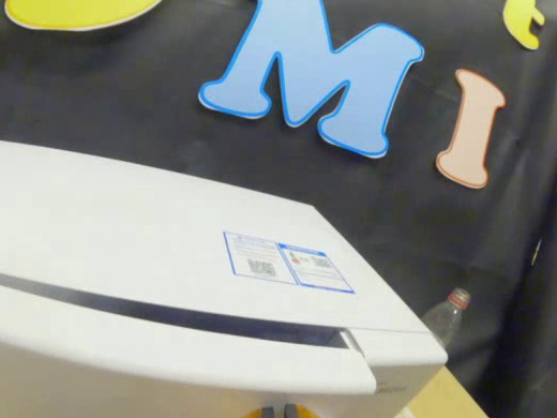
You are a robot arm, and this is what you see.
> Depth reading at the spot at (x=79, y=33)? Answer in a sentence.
The camera is 391 mm from the spot at (x=79, y=33).
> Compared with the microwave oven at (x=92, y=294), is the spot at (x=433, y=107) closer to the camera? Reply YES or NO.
NO
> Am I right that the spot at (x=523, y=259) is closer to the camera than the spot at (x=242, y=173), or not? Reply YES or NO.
NO
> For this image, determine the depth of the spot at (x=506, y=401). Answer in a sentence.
The camera is 685 mm from the spot at (x=506, y=401).
